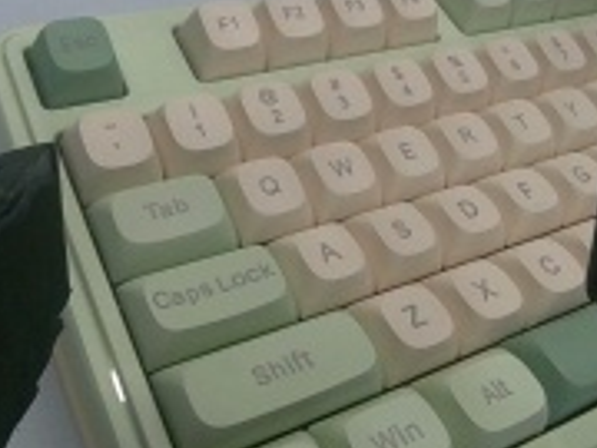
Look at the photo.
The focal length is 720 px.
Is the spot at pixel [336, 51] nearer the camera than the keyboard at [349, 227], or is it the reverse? The keyboard at [349, 227]
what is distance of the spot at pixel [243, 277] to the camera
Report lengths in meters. 0.138 m
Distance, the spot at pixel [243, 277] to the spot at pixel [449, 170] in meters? 0.063 m
